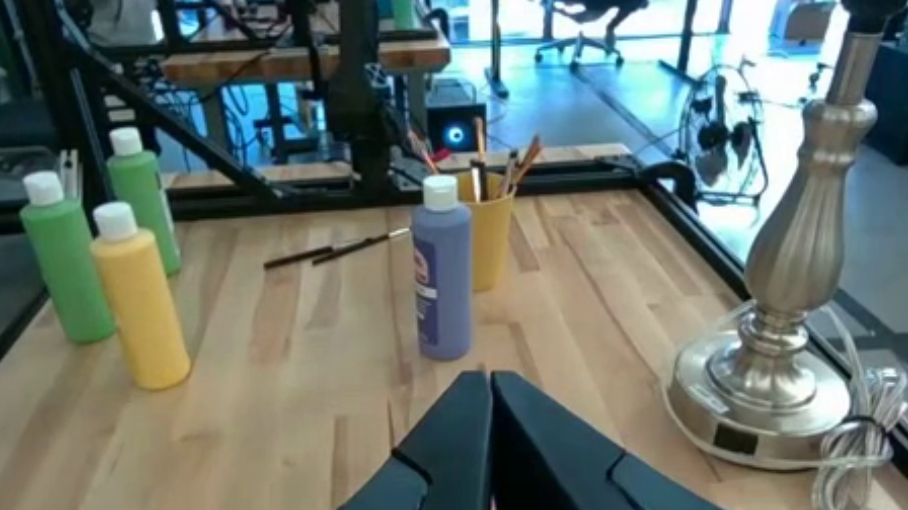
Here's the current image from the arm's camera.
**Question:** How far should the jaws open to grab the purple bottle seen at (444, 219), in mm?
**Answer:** 46

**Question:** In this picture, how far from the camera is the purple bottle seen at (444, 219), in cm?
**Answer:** 53

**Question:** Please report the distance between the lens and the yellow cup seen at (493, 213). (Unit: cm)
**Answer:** 64

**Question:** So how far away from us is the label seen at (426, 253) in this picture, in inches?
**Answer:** 21

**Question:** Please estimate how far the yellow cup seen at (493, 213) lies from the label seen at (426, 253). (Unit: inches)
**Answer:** 5

